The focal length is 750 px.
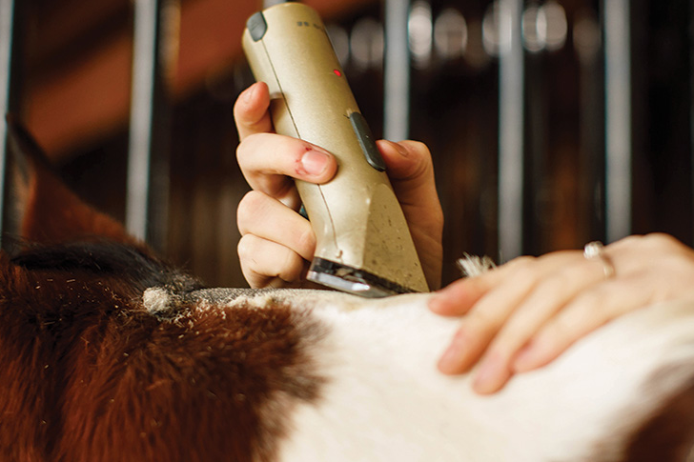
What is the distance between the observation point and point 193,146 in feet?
8.95

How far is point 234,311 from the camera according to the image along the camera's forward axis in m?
0.33

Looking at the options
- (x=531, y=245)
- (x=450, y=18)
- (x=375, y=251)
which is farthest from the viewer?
(x=450, y=18)

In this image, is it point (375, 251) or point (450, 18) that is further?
point (450, 18)

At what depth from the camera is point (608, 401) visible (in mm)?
255

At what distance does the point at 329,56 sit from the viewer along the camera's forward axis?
477 mm

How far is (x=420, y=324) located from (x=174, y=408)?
102 mm

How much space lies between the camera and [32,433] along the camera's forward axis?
1.01 feet

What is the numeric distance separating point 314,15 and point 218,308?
0.75ft

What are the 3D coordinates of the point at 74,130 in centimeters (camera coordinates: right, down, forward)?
(-112, -42, 313)

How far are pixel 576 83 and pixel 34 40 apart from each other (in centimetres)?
192

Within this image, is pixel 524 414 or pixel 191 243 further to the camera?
pixel 191 243

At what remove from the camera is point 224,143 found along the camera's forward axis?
2646 millimetres

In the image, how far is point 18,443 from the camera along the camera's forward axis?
1.01 feet

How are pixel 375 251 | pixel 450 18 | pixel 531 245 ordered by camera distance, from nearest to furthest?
1. pixel 375 251
2. pixel 531 245
3. pixel 450 18

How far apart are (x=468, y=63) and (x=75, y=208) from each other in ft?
5.27

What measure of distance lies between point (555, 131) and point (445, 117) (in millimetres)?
308

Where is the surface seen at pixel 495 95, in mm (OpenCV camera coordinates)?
(388, -354, 1942)

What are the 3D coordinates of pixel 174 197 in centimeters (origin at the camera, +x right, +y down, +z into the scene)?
(-66, -13, 290)

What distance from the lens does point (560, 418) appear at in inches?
10.4

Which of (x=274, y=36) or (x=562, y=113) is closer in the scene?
(x=274, y=36)

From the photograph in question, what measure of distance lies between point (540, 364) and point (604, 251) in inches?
3.5

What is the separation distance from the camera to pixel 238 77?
2358mm
